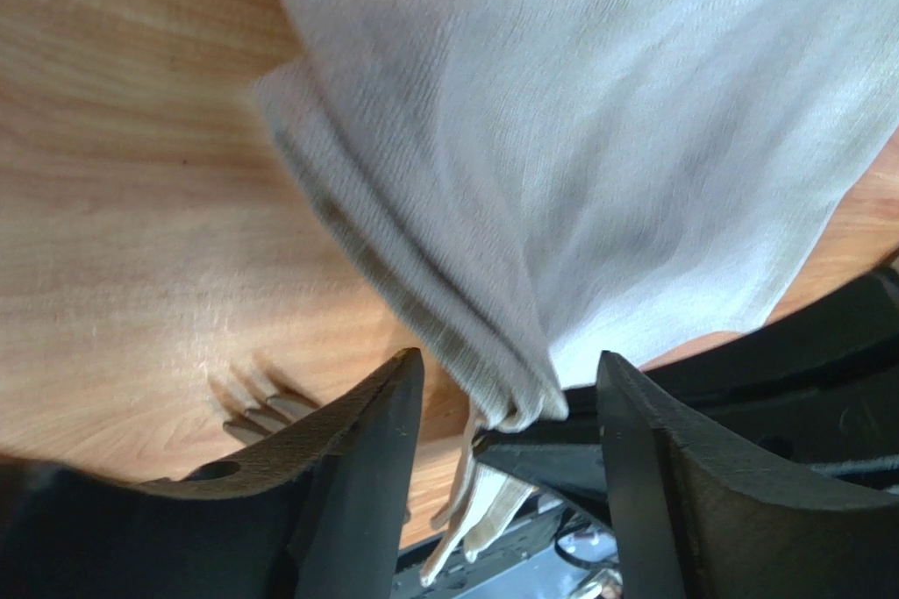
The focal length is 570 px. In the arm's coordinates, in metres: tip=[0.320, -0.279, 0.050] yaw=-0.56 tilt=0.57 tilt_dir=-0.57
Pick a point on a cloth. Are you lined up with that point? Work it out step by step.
Cloth: at (580, 139)
Where the gripper would land: (505, 355)
Offset right in the picture: about 0.047 m
Offset up in the picture: about 0.029 m
Picture right, in the arm's axes = (cos(yaw), sin(yaw)) = (cos(-0.56), sin(-0.56)) = (0.847, -0.531)
Picture up, in the arm's axes = (-sin(yaw), cos(yaw)) = (0.531, 0.847)
Move = offset right * picture right + offset up * picture up = 0.047 * (0.847, -0.531) + 0.029 * (0.531, 0.847) = (0.055, 0.000) m
Goal = tip + move = (0.320, -0.279) + (0.055, 0.000) = (0.375, -0.279) m
Distance to move = sqrt(0.055^2 + 0.000^2) = 0.055 m
Lined up (within 0.02 m)? 0.055 >= 0.02, so no
